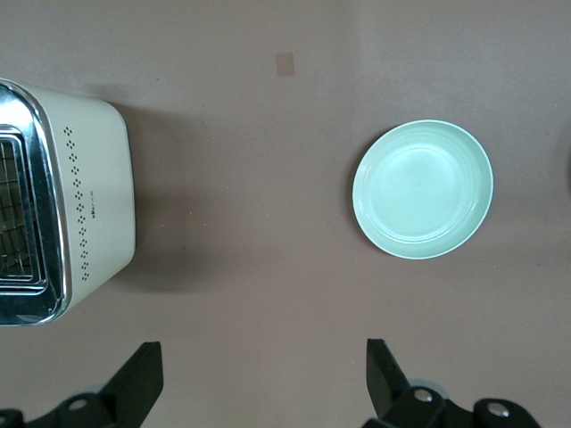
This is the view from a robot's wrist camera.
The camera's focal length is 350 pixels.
Query: Which side of centre, left or right, is the only one the toaster is absent from? Format: JSON
Result: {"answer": "right"}
Query: With 12 o'clock as straight ahead, which is closer to the direction of the toaster for a viewer in front of the camera looking back at it: 3 o'clock or 9 o'clock? Format: JSON
Result: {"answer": "3 o'clock"}
